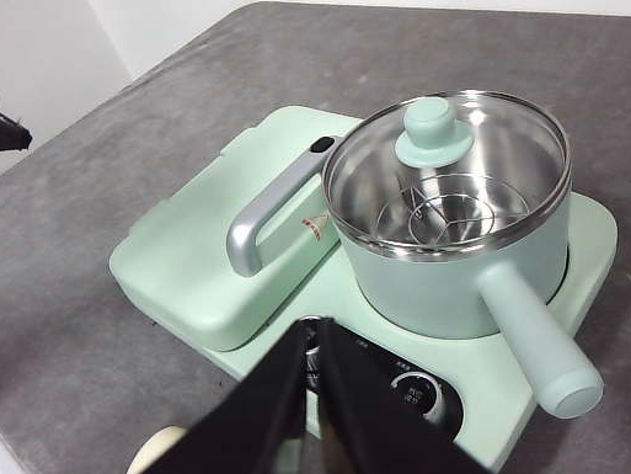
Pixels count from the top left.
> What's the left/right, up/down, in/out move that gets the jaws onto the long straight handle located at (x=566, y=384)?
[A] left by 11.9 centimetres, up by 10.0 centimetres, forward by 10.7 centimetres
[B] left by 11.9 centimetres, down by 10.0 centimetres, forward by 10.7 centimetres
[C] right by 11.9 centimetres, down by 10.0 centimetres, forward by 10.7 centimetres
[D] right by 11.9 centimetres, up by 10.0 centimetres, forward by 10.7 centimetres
C
